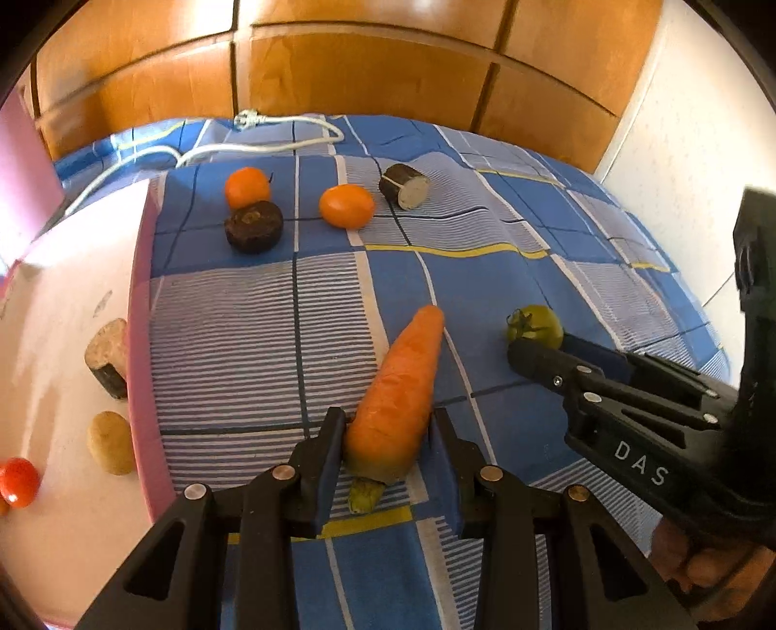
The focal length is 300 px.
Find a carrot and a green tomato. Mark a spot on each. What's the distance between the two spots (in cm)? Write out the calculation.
Carrot: at (381, 445), depth ~ 9.9 cm
Green tomato: at (537, 322), depth ~ 14.4 cm
Difference in the image plane ~ 9.4 cm
Depth difference = 14.4 - 9.9 = 4.5 cm
Distance = sqrt(difference in the image plane**2 + depth difference**2) = sqrt(9.4**2 + 4.5**2) = 10.4 cm
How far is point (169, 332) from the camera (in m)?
0.13
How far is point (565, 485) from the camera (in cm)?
11.7
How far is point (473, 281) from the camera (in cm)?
18.9
